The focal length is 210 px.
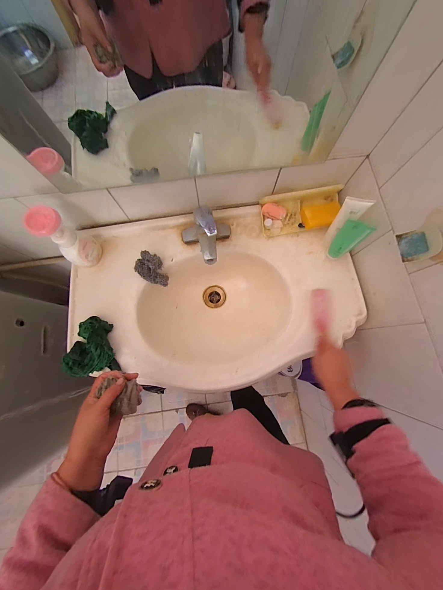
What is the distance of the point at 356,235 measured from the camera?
0.48m

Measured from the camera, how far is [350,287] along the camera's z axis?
57.1 centimetres

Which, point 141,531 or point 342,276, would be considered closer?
point 141,531

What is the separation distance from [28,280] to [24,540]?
3.076 ft

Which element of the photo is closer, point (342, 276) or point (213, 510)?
point (213, 510)

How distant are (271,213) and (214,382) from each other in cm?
47.2

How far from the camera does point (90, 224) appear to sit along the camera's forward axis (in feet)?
2.00

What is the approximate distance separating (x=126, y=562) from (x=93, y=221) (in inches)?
26.68

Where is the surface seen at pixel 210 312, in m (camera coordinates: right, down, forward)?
(-0.036, 0.057, 0.703)

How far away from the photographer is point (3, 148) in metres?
0.36

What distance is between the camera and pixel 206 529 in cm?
16.9

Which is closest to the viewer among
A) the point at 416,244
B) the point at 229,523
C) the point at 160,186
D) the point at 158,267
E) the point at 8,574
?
the point at 229,523

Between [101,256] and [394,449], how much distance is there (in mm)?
739

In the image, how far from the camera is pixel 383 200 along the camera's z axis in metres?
0.48

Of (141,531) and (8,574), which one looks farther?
(8,574)

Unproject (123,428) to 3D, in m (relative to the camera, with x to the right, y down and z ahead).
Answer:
(-0.578, 0.792, 1.267)

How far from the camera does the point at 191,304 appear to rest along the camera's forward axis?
28.11 inches

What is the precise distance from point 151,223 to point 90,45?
0.47 metres

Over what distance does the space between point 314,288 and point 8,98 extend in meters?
1.11

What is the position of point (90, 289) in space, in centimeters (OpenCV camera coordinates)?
(-36.3, -1.6, 59.5)

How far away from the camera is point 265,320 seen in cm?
62.2

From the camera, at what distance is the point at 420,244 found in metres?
0.39

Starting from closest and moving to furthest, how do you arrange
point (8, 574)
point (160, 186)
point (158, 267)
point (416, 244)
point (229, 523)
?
point (229, 523)
point (8, 574)
point (416, 244)
point (160, 186)
point (158, 267)
